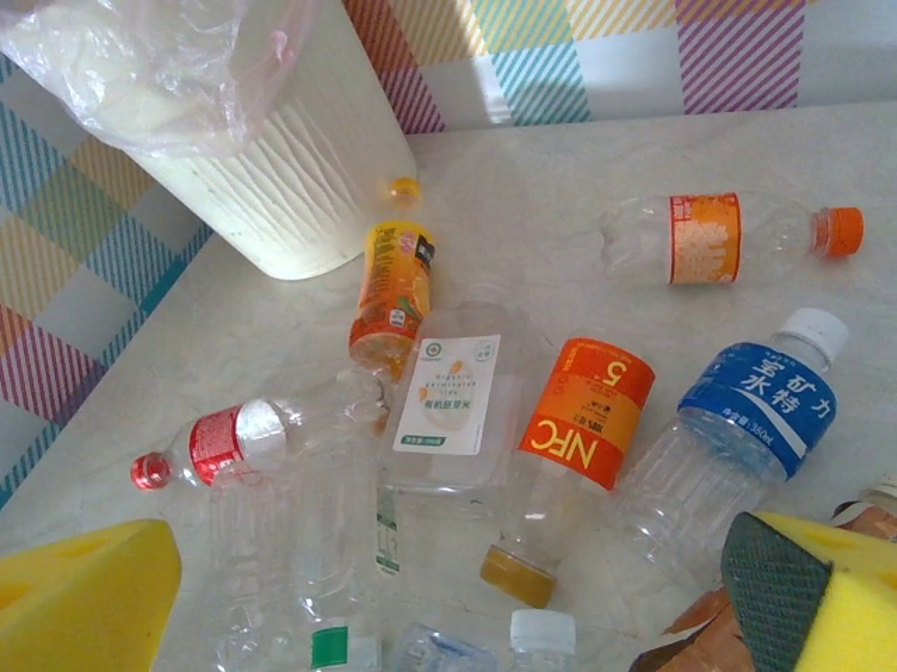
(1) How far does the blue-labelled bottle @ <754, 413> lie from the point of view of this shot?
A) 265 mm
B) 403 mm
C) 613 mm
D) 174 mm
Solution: A) 265 mm
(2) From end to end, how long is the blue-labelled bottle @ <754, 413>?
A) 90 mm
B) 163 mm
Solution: B) 163 mm
